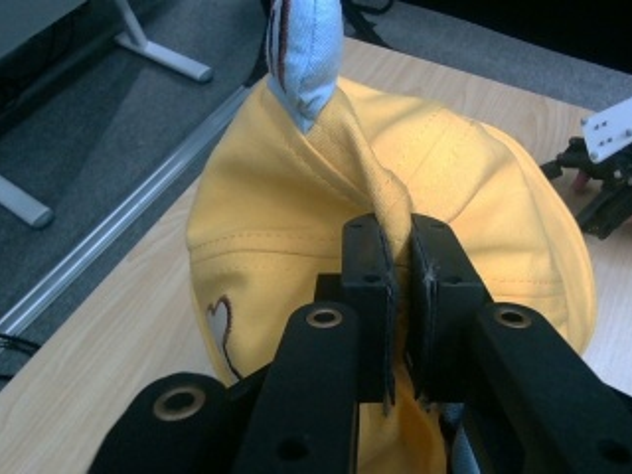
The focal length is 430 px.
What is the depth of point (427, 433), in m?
0.091
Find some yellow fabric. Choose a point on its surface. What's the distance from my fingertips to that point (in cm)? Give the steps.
Where the fingertips would meet: at (390, 265), depth: about 11.4 cm
Yellow fabric: at (407, 153), depth: about 14.2 cm
Ahead = object depth - fingertip depth = 14.2 - 11.4 = 2.8 cm
Right of the fingertips: about 0.8 cm
Down from the fingertips: about -3.5 cm
Total distance = sqrt(ahead^2 + right^2 + down^2) = sqrt(2.8^2 + 0.8^2 + (-3.5)^2) = 4.6 cm
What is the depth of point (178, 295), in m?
0.483
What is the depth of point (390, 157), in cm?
13.9
